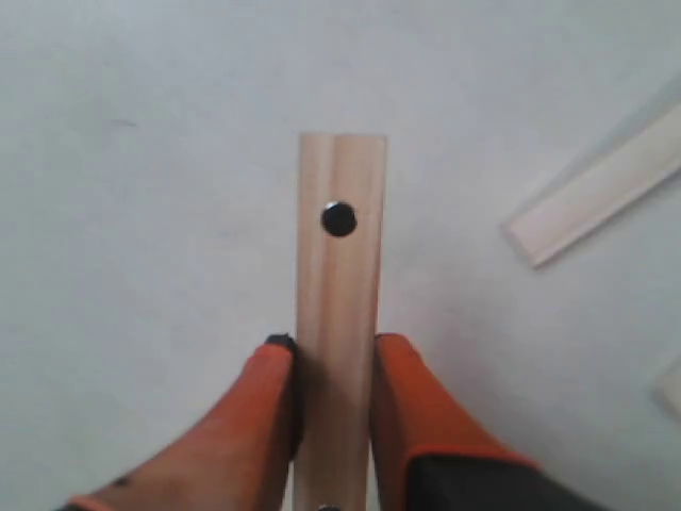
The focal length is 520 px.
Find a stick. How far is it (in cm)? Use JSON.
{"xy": [342, 167], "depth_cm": 8.9}
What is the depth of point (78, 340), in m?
0.18
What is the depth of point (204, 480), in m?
0.06
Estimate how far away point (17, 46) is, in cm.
16.1
